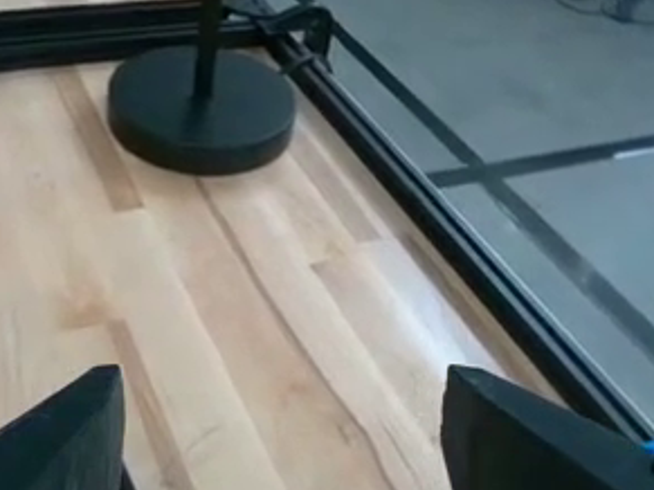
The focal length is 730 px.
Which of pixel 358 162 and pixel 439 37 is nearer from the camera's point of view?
pixel 358 162

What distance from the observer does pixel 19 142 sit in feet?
1.77

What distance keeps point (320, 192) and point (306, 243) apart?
2.46 inches

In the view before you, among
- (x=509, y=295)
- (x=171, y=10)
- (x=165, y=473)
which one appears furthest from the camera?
(x=171, y=10)

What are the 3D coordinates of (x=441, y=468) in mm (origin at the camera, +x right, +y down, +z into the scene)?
(62, 122, 406)

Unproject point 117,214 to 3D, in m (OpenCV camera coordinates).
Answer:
(-0.147, -0.022, 0.502)

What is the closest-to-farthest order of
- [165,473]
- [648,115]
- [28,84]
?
[165,473] < [28,84] < [648,115]

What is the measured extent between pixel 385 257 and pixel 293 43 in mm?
275

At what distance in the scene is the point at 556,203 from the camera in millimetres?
2243

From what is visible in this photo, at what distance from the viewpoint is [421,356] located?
1.523 ft

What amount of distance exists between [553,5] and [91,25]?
3145mm

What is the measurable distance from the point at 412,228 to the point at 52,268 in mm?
261

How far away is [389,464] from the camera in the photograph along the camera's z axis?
0.40 metres

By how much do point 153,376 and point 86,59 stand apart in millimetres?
354

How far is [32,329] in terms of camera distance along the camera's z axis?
0.41 meters

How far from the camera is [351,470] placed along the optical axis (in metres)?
0.39

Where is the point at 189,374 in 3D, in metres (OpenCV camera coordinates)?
(-0.080, 0.075, 0.415)

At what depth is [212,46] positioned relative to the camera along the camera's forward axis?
0.57m

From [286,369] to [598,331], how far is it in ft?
5.18

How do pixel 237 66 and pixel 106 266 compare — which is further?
pixel 237 66

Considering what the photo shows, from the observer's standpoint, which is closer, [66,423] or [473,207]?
[66,423]

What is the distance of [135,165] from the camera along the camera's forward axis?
0.55 m

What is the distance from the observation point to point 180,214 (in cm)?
51.6
